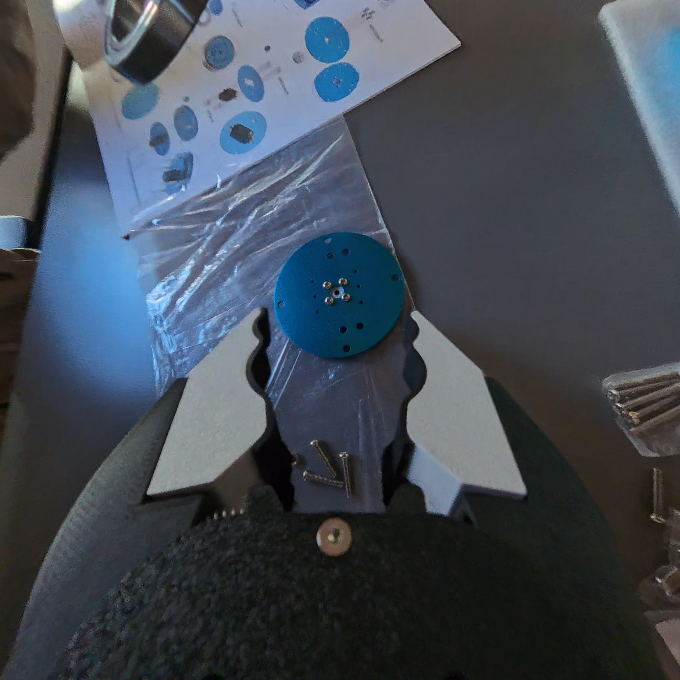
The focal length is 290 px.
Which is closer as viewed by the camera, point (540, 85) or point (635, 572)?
point (635, 572)

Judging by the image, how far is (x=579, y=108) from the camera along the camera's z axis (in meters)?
0.171

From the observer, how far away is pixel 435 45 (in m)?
0.203

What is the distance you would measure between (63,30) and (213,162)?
0.251m

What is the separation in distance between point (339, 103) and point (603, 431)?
262 mm

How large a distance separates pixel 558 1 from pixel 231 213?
0.262m

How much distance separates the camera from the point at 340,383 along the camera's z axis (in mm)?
166

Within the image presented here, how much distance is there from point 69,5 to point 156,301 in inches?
13.77

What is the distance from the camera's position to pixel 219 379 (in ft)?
0.294

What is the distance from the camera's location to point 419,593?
0.142ft

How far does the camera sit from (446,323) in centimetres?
16.1

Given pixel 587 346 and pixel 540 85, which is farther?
pixel 540 85

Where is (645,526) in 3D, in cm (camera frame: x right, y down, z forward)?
(13.3, 8.2, 12.5)

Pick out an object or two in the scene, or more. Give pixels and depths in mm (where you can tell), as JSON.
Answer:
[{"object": "blue disc", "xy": [339, 294], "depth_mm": 172}, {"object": "clear plastic bag", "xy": [228, 250]}]

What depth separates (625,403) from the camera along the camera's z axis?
0.436 feet

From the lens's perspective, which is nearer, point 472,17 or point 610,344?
point 610,344

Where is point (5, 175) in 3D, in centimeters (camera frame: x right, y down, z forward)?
(-147.8, -72.7, 126.1)

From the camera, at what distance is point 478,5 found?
20.3 centimetres
